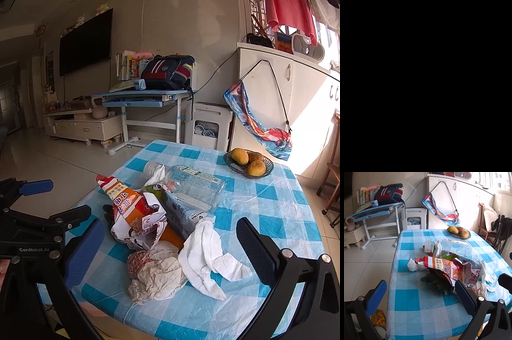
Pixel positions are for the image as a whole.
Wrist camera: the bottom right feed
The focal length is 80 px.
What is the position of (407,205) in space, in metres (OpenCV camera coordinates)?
(-0.313, -0.809, 1.148)

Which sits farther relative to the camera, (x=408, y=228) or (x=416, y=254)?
(x=408, y=228)

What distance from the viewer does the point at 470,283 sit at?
0.546 ft

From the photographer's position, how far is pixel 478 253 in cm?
32.6

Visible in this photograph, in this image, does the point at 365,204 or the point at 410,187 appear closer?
the point at 365,204

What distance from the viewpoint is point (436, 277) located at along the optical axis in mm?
198

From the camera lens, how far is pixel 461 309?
15.2 cm

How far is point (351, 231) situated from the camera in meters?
0.909

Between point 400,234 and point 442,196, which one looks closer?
point 400,234

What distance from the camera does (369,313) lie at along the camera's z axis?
0.050 metres

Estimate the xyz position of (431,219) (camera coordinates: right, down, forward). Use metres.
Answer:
(0.060, -0.514, 1.132)

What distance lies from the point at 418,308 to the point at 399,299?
47mm

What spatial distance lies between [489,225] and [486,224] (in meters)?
0.065

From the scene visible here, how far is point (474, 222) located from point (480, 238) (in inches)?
37.86

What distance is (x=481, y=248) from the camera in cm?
36.3

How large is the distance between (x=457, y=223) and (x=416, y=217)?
0.589m

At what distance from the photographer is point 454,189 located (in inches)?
33.49

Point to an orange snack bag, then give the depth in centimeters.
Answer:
(442, 266), 17.4 centimeters
